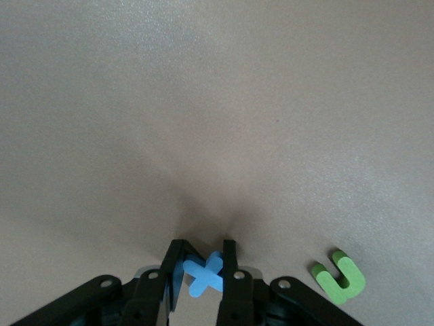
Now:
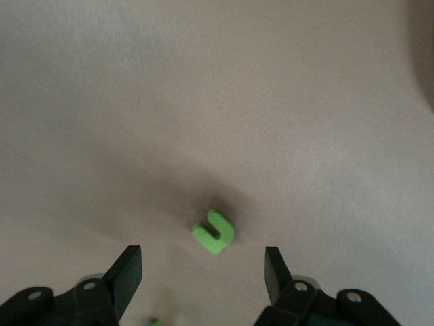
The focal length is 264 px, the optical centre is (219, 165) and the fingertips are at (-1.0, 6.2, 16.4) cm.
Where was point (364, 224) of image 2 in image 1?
out of view
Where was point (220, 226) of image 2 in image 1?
[350, 274]
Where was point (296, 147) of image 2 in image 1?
out of view
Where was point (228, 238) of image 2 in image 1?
[358, 288]
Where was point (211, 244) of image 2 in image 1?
[336, 292]
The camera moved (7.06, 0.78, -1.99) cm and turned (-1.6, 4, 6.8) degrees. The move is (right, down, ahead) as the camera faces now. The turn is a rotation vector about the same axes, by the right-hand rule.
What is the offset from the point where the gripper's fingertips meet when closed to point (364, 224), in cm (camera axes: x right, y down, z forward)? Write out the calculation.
Match in image 1: out of view, so can't triangulate
Depth by eye ≈ 18.5 cm
Right of the camera = (x - centre x) · depth / focal length = (364 - 219) · 18.5 / 264 = 10.2 cm
Down from the camera = (y - centre y) · depth / focal length = (224 - 165) · 18.5 / 264 = 4.1 cm
Offset = (right, down, depth) - fingertips = (10.2, 4.1, 18.5) - (-1.0, 6.2, 16.4) = (11.2, -2.1, 2.1) cm
Would closing now pinch that exact spot? no
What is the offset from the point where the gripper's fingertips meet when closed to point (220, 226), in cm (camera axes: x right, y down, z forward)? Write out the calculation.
Match in image 1: (350, 274)
Lens distortion: small
Corrected for the turn = (350, 274) rotated by (1.6, -4, -6.8) degrees = (338, 248)
Parallax in x = 338 - 220 = 118 px
Pixels from centre = 338 - 219 = 119 px
Depth = (focal length · move right - pixels from centre · move ahead) / parallax = (264 · 7.06 - 119 · (-1.99)) / 118 = (1863.84 - (-236.81)) / 118 = 2100.65 / 118 = 17.8 cm
Right of the camera = (x - centre x) · depth / focal length = (220 - 219) · 17.8 / 264 = 0.1 cm
Down from the camera = (y - centre y) · depth / focal length = (226 - 165) · 17.8 / 264 = 4.1 cm
Offset = (right, down, depth) - fingertips = (0.1, 4.1, 17.8) - (-1.0, 6.2, 16.4) = (1.1, -2.1, 1.4) cm
Would closing now pinch that exact spot? no
